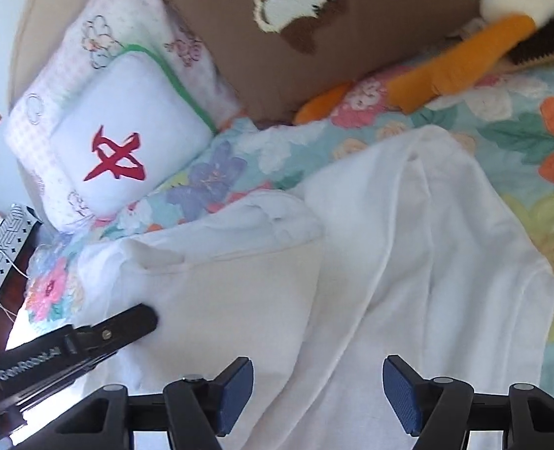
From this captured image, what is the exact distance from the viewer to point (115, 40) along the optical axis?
0.56 m

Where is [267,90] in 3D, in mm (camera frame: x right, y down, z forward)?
(-16, -186, 484)

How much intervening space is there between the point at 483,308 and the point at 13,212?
5.323 feet

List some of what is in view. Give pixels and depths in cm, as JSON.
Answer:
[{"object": "brown cushion", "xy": [368, 12], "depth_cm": 36.6}]

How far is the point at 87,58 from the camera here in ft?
1.96

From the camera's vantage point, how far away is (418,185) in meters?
0.26

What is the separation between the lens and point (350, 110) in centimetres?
43.9

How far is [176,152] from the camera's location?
23.58 inches

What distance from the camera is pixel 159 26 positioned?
1.747ft

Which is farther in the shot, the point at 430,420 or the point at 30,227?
the point at 30,227

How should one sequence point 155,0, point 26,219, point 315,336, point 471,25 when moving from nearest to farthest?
1. point 315,336
2. point 471,25
3. point 155,0
4. point 26,219

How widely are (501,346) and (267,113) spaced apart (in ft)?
1.42

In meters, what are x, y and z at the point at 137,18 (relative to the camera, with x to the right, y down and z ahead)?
(-0.242, -0.357, 0.523)

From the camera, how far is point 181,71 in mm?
583

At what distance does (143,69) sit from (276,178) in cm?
30.7

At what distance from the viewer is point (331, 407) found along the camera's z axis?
21.0 cm

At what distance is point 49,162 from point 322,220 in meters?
0.77

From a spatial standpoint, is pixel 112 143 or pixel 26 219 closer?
pixel 112 143
